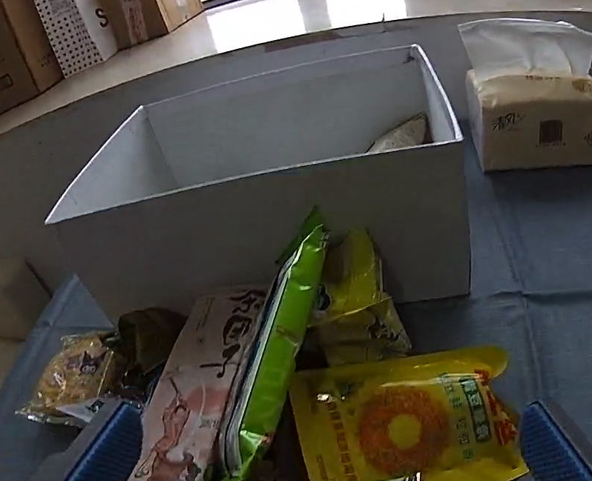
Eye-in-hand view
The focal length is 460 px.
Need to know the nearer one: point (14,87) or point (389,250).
point (389,250)
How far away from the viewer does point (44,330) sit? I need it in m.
0.403
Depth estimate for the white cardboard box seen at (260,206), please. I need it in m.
0.271
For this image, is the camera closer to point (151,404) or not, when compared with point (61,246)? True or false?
True.
